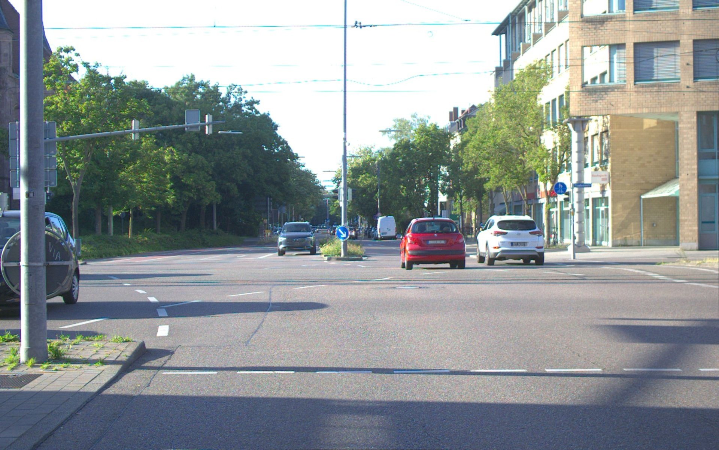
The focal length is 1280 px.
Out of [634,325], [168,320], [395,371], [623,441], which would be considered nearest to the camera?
[623,441]

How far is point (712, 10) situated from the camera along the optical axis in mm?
62731

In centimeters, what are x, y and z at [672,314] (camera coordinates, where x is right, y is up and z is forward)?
(435, -129, 1774)

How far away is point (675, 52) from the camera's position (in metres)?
63.5

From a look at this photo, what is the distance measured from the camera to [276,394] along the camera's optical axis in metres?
10.5

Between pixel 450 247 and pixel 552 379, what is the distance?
2348 cm

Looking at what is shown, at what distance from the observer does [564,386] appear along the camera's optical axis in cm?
1085

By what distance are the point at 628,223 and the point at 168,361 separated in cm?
6420

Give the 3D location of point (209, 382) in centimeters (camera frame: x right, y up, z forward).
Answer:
(-130, -141, 1128)

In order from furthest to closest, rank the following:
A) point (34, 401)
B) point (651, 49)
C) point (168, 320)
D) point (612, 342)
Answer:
point (651, 49), point (168, 320), point (612, 342), point (34, 401)

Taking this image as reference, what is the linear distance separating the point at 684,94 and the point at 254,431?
188 ft

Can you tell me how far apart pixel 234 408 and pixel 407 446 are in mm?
1853

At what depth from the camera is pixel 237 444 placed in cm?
829

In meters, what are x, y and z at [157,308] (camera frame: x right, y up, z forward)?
(-3.08, -1.35, 19.79)

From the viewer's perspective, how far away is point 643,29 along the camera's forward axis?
6388 centimetres

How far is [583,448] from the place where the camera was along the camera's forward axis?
8164 millimetres

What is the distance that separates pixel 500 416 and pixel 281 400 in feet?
5.97

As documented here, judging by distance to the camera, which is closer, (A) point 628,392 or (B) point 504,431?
(B) point 504,431

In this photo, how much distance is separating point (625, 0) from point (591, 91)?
481 cm

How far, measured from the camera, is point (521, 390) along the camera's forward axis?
420 inches

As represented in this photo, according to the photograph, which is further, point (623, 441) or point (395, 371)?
point (395, 371)

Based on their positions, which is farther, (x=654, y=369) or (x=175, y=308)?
(x=175, y=308)

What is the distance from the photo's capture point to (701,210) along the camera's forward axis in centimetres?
6290
